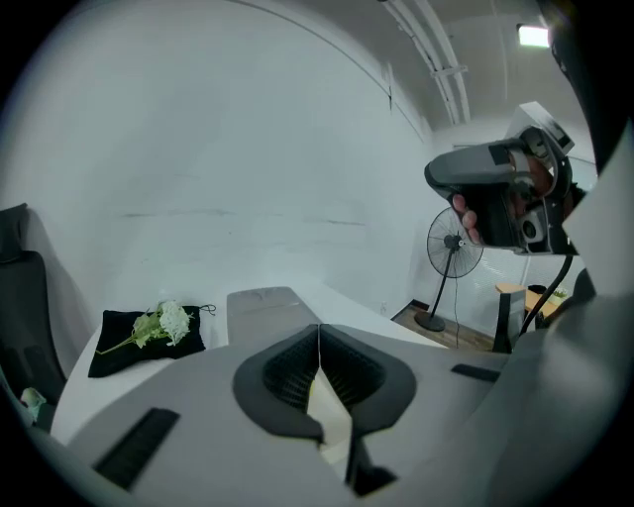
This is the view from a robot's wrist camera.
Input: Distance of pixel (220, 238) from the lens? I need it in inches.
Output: Looks like 16.3 inches.
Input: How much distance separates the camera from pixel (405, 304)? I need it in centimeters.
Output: Approximately 183.6 centimeters.
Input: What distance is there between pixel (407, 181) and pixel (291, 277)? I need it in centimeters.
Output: About 126.5 centimeters.
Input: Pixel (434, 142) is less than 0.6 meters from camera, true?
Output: No
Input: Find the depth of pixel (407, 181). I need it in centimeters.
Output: 111.7 centimeters from the camera.
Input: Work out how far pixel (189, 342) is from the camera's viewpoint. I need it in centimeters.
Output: The camera is 24.8 centimeters from pixel (189, 342).
